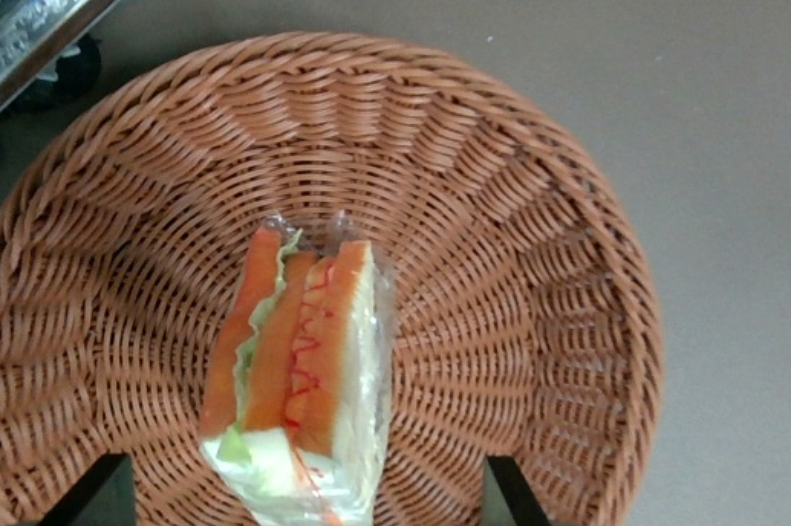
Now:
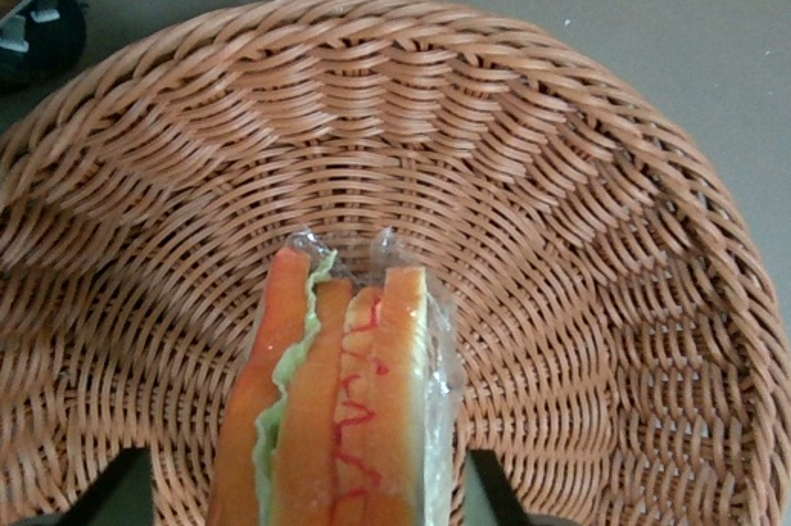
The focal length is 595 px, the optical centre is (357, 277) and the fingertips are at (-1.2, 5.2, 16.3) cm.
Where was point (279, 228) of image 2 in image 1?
[257, 213]
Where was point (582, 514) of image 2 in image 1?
[510, 439]
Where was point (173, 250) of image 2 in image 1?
[175, 232]
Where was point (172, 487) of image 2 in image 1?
[179, 419]
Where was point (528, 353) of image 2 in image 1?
[460, 309]
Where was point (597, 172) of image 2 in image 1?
[505, 163]
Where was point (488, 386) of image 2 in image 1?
[428, 335]
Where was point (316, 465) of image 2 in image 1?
[277, 376]
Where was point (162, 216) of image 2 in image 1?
[165, 205]
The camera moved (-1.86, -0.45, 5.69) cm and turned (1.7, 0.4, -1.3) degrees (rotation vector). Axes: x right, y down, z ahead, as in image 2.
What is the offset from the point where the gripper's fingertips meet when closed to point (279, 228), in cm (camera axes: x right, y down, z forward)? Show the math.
In image 1: (257, 213)
Lens distortion: small
With the camera's turn undone = (257, 213) rotated by (-1.7, -0.4, 1.3) degrees = (254, 228)
Disparity in x = 254 - 279 = -25 px
Pixels from centre = 254 - 357 = -103 px
Depth = (focal length * move right - pixels from centre * move ahead) / disparity = (595 * (-1.86) - (-103) * 5.69) / (-25) = (-1106.7 - (-586.07)) / (-25) = -520.63 / (-25) = 20.8 cm
Right of the camera = (x - centre x) * depth / focal length = (279 - 357) * 20.8 / 595 = -2.7 cm
Down from the camera = (y - centre y) * depth / focal length = (228 - 277) * 20.8 / 595 = -1.7 cm
Offset = (right, down, depth) - fingertips = (-2.7, -1.7, 20.8) - (-1.2, 5.2, 16.3) = (-1.5, -6.9, 4.5) cm
Would closing now pinch that exact spot? no
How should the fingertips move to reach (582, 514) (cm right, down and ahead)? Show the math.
In image 1: (510, 439)
Lens distortion: small
With the camera's turn undone = (510, 439) rotated by (-1.7, -0.4, 1.3) degrees = (503, 461)
Disparity in x = 503 - 582 = -79 px
Pixels from centre = 503 - 357 = 146 px
Depth = (focal length * move right - pixels from centre * move ahead) / disparity = (595 * (-1.86) - 146 * 5.69) / (-79) = (-1106.7 - 830.74) / (-79) = -1937.44 / (-79) = 24.5 cm
Right of the camera = (x - centre x) * depth / focal length = (582 - 357) * 24.5 / 595 = 9.3 cm
Down from the camera = (y - centre y) * depth / focal length = (514 - 277) * 24.5 / 595 = 9.8 cm
Offset = (right, down, depth) - fingertips = (9.3, 9.8, 24.5) - (-1.2, 5.2, 16.3) = (10.5, 4.6, 8.2) cm
Would closing now pinch that exact spot? no
